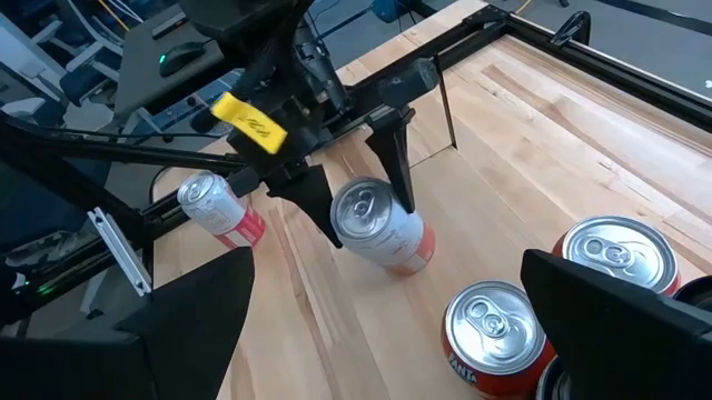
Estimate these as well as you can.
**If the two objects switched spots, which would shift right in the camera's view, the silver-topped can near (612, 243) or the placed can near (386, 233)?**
The placed can.

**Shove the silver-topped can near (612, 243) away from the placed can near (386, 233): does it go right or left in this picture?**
Right.

